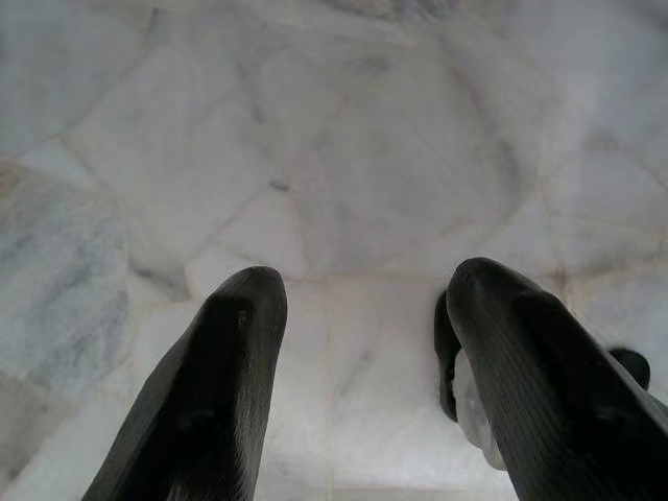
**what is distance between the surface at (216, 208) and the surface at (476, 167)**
0.431 m

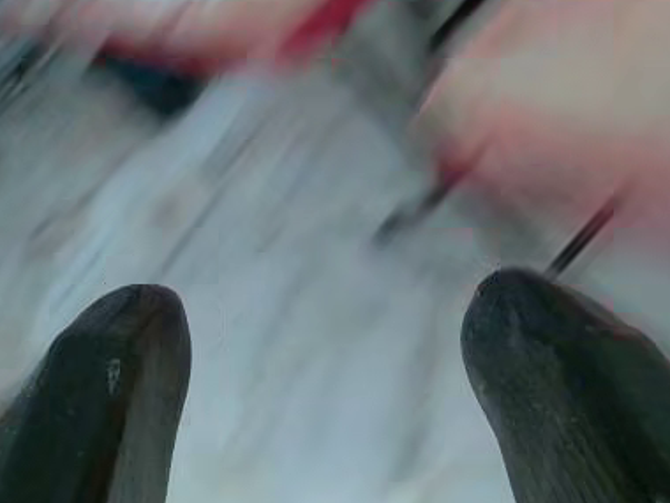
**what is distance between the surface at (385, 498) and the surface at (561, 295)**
0.942 m

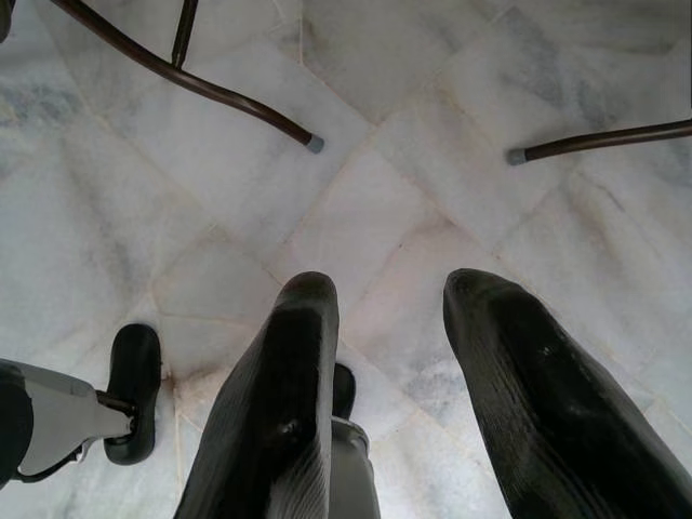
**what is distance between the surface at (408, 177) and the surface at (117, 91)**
0.512 m

